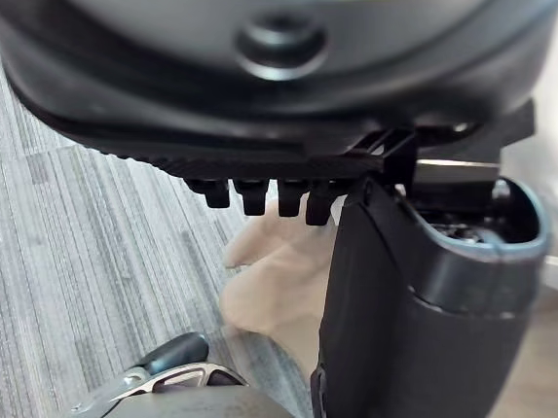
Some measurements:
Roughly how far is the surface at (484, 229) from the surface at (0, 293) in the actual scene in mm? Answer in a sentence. A string stretched from the surface at (484, 229) to the surface at (0, 293) would measure 693 mm.
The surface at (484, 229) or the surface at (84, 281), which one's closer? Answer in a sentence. Of the surface at (484, 229) and the surface at (84, 281), the one nearer the lens is the surface at (484, 229).
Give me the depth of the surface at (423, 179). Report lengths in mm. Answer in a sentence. From the viewpoint of this photo, the surface at (423, 179) is 52 mm away.
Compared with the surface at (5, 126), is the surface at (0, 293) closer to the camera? Yes.
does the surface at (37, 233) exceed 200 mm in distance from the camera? Yes.
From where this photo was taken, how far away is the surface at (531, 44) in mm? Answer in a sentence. In this image, the depth of the surface at (531, 44) is roughly 44 mm.
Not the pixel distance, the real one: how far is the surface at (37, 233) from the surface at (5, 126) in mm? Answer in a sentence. A straight line from the surface at (37, 233) to the surface at (5, 126) would be 247 mm long.
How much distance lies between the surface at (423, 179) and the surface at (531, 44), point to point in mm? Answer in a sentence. Going straight from the surface at (423, 179) to the surface at (531, 44) covers 24 mm.
